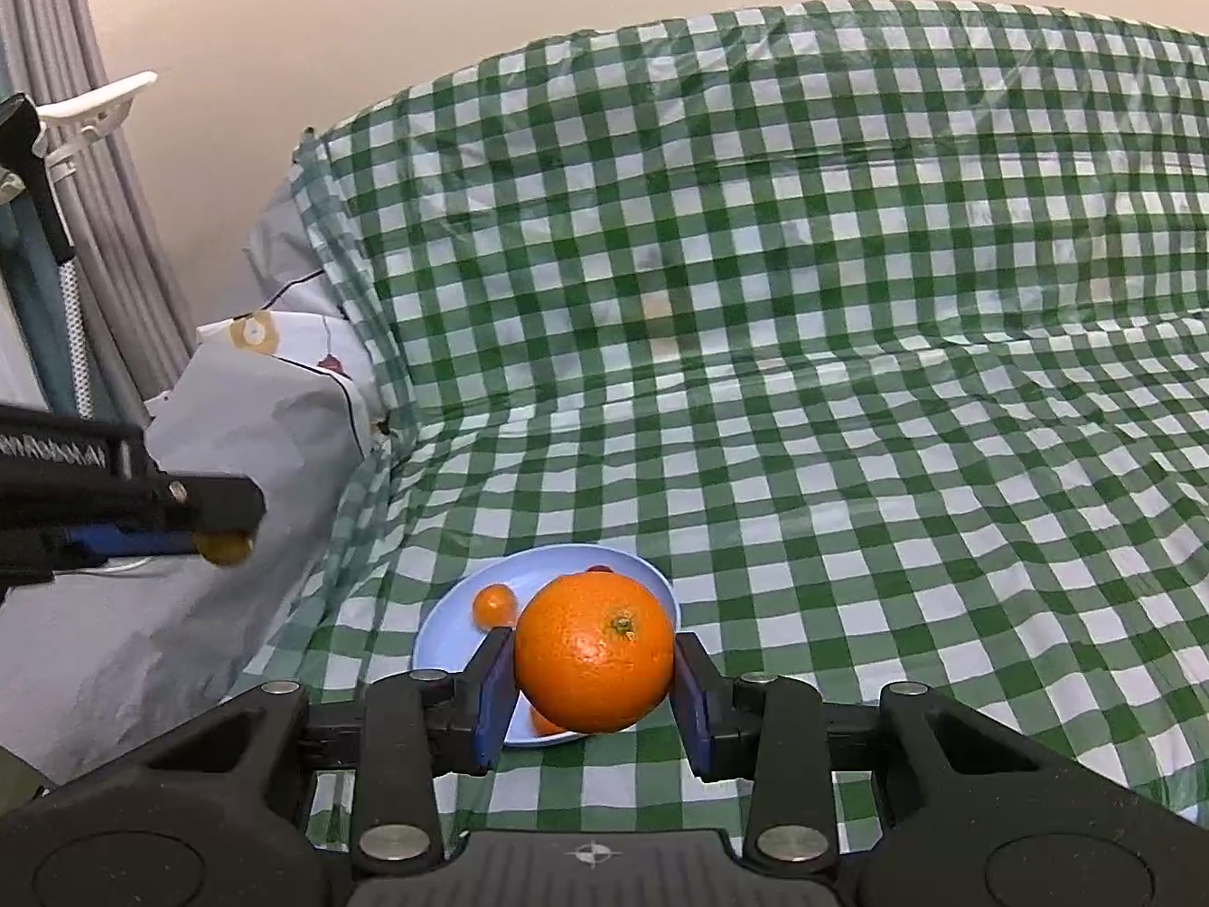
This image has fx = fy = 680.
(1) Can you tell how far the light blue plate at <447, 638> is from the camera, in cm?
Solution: 50.5 cm
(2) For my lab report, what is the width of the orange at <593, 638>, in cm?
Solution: 3.0 cm
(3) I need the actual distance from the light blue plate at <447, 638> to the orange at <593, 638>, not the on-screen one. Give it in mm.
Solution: 408 mm
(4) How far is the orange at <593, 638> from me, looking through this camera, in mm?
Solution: 124 mm
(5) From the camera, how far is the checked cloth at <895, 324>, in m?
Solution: 0.759 m
